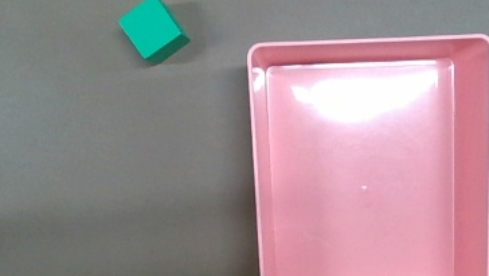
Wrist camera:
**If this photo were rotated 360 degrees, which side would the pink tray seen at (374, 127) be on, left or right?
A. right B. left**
A.

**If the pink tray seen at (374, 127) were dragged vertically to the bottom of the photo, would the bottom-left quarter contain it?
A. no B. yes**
A.

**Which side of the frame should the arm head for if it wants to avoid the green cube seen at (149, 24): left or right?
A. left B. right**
B.

